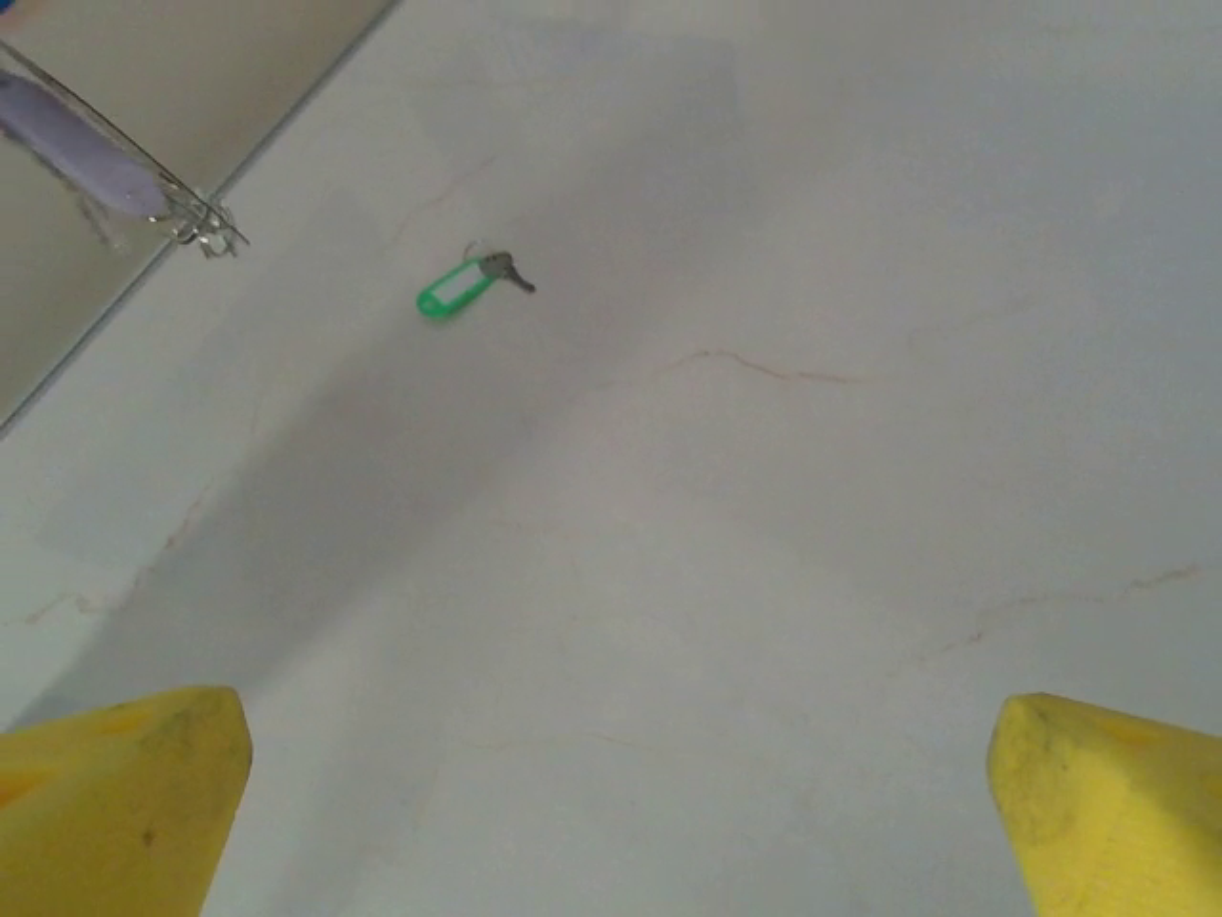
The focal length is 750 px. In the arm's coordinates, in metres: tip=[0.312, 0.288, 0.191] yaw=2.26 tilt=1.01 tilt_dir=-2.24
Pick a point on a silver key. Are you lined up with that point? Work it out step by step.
Silver key: at (499, 266)
Where the gripper would land, going straight down: (787, 820)
Gap right in the image: about -0.124 m
Gap up in the image: about 0.269 m
Image right, in the arm's axes = (cos(yaw), sin(yaw)) = (cos(2.26), sin(2.26)) = (-0.636, 0.772)
Image up, in the arm's axes = (-sin(yaw), cos(yaw)) = (-0.772, -0.636)
Move = gap right * image right + gap up * image up = -0.124 * (-0.636, 0.772) + 0.269 * (-0.772, -0.636) = (-0.129, -0.267) m
Target = tip + move = (0.312, 0.288) + (-0.129, -0.267) = (0.183, 0.021) m
Distance to move = sqrt((-0.129)^2 + (-0.267)^2) = 0.297 m
Lined up (within 0.02 m)? 0.297 >= 0.02, so no
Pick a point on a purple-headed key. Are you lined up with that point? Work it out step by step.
Purple-headed key: at (35, 119)
Where the gripper would land, going straight down: (787, 820)
Gap right in the image: about -0.209 m
Gap up in the image: about 0.205 m
Image right, in the arm's axes = (cos(yaw), sin(yaw)) = (cos(2.26), sin(2.26)) = (-0.636, 0.772)
Image up, in the arm's axes = (-sin(yaw), cos(yaw)) = (-0.772, -0.636)
Move = gap right * image right + gap up * image up = -0.209 * (-0.636, 0.772) + 0.205 * (-0.772, -0.636) = (-0.025, -0.292) m
Target = tip + move = (0.312, 0.288) + (-0.025, -0.292) = (0.287, -0.004) m
Distance to move = sqrt((-0.025)^2 + (-0.292)^2) = 0.293 m
Lined up (within 0.02 m)? 0.293 >= 0.02, so no
